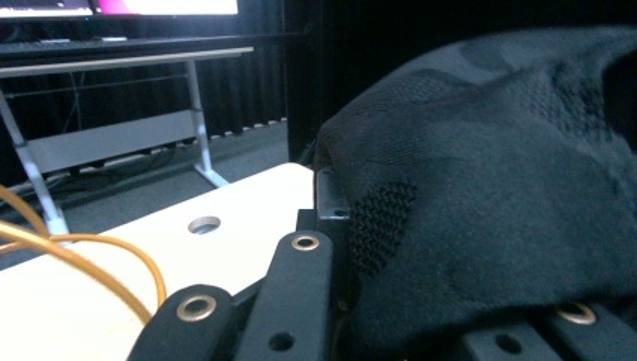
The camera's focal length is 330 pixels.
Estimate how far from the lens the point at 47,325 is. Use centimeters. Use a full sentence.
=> The distance between the lens and the point at 47,325 is 34.6 centimeters.
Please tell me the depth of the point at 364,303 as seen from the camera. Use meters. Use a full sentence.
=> In camera coordinates, the point at 364,303 has a depth of 0.072 meters.
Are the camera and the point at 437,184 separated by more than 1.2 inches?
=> yes
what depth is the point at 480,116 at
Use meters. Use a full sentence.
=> The point at 480,116 has a depth from the camera of 0.071 meters.
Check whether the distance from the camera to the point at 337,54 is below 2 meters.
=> yes
